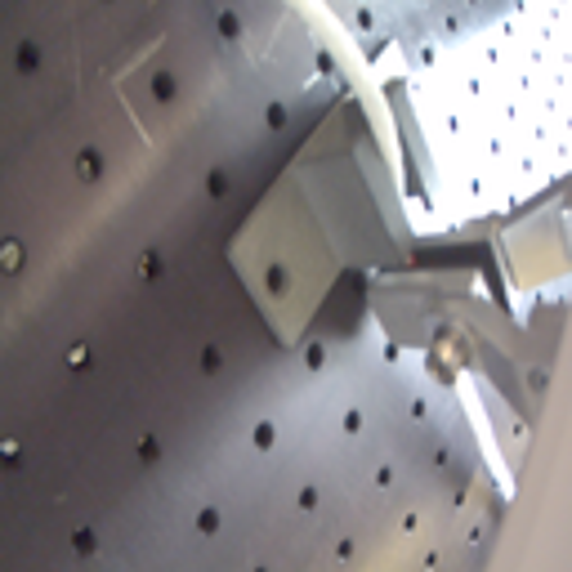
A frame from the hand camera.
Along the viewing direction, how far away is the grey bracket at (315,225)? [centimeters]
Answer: I'd say 13.9 centimeters.
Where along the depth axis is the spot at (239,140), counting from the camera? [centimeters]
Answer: Close to 12.7 centimeters.
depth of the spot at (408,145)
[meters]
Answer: I'd say 0.125 meters.
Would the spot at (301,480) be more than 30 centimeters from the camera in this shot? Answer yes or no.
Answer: no
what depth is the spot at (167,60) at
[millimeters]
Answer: The camera is 113 millimeters from the spot at (167,60).
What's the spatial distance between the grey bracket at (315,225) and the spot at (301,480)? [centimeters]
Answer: Approximately 5.9 centimeters.
